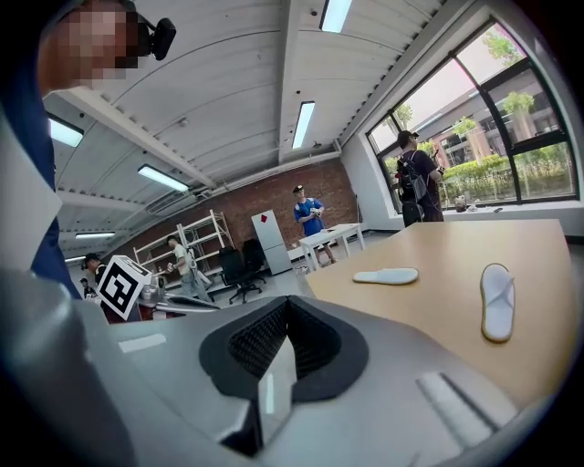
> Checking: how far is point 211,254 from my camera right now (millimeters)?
2912 millimeters
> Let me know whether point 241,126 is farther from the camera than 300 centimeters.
no
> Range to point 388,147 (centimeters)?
229.1 centimeters
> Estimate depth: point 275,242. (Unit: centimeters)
303.0 centimeters
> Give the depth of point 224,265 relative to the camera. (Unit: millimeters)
2429 millimeters
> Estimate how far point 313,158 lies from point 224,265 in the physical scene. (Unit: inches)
126.1 inches
